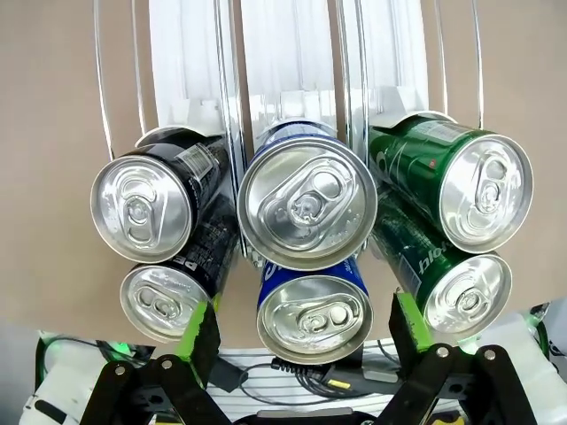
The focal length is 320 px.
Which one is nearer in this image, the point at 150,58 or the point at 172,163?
the point at 172,163

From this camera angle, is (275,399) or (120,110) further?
(275,399)

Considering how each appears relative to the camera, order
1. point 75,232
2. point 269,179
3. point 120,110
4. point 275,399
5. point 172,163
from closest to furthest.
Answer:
point 269,179 < point 172,163 < point 120,110 < point 75,232 < point 275,399

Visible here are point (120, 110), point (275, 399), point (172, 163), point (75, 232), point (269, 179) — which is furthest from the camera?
point (275, 399)

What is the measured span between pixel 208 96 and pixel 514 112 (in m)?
0.269

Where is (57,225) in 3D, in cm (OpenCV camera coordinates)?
(-23.3, 1.0, 27.4)

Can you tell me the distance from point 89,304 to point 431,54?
419 mm

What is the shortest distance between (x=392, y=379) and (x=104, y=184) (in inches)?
21.32

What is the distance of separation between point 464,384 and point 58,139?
0.337m

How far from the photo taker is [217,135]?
8.89 inches

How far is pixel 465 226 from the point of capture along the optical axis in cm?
11.6

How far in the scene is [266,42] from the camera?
0.212 m

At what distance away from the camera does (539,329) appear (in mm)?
487

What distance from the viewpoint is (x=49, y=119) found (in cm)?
23.4

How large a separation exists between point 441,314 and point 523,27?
277mm

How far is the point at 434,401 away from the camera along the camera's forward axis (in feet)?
0.240

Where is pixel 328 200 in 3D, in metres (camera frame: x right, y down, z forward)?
(0.016, -0.005, 0.112)

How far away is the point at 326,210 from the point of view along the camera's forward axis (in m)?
0.113

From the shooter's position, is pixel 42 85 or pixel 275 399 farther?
pixel 275 399

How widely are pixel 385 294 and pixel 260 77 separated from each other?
22.6 cm

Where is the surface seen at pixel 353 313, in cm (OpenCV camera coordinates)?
(3.0, 4.2, 13.1)

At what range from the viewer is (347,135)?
0.234m

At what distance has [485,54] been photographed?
213mm
